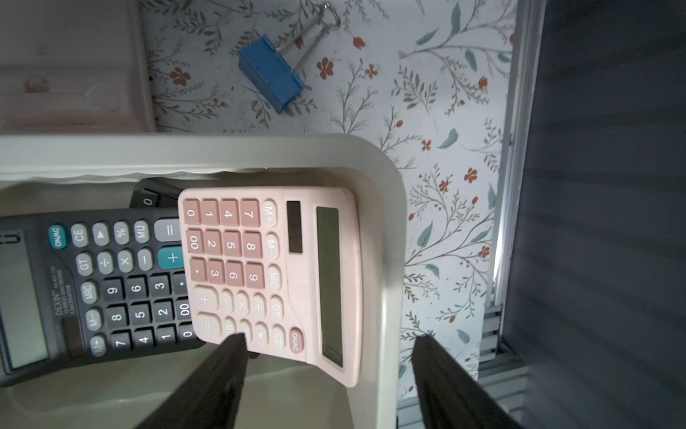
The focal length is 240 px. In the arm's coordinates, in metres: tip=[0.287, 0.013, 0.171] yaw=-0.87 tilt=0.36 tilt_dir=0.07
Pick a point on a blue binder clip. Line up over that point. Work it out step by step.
Blue binder clip: pixel (263, 64)
Where the gripper would land: (312, 273)
Offset right in the picture ≈ -0.031 m
Offset up in the picture ≈ 0.143 m
Picture right, in the arm's axes = (cos(yaw), sin(yaw)) = (cos(-0.87), sin(-0.87)) = (0.645, -0.764)
Picture up, in the arm's axes = (-sin(yaw), cos(yaw)) = (0.764, 0.645)
Move = offset right × picture right + offset up × picture up = -0.031 × (0.645, -0.764) + 0.143 × (0.764, 0.645) = (0.089, 0.116) m
Target = tip + move = (0.287, 0.013) + (0.089, 0.116) = (0.376, 0.129) m
Length of the move = √(0.089² + 0.116²) = 0.146 m
Lined up already (within 0.02 m)? 0.146 ≥ 0.02, so no
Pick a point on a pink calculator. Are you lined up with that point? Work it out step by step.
Pink calculator: pixel (272, 262)
Where the gripper would land: (312, 273)
Offset right in the picture ≈ -0.026 m
Offset up in the picture ≈ 0.001 m
Picture right, in the arm's axes = (cos(yaw), sin(yaw)) = (cos(-0.87), sin(-0.87)) = (0.645, -0.764)
Picture up, in the arm's axes = (-sin(yaw), cos(yaw)) = (0.764, 0.645)
Move = offset right × picture right + offset up × picture up = -0.026 × (0.645, -0.764) + 0.001 × (0.764, 0.645) = (-0.016, 0.021) m
Target = tip + move = (0.287, 0.013) + (-0.016, 0.021) = (0.271, 0.034) m
Length of the move = √((-0.016)² + 0.021²) = 0.026 m
Lined up (within 0.02 m)? 0.026 ≥ 0.02, so no
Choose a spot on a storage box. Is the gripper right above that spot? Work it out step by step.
Storage box: pixel (68, 172)
Where the gripper would land: (312, 273)
Offset right in the picture ≈ -0.094 m
Offset up in the picture ≈ 0.064 m
Picture right, in the arm's axes = (cos(yaw), sin(yaw)) = (cos(-0.87), sin(-0.87)) = (0.645, -0.764)
Picture up, in the arm's axes = (-sin(yaw), cos(yaw)) = (0.764, 0.645)
Move = offset right × picture right + offset up × picture up = -0.094 × (0.645, -0.764) + 0.064 × (0.764, 0.645) = (-0.012, 0.113) m
Target = tip + move = (0.287, 0.013) + (-0.012, 0.113) = (0.275, 0.126) m
Length of the move = √((-0.012)² + 0.113²) = 0.114 m
Lined up (within 0.02 m)? 0.114 ≥ 0.02, so no
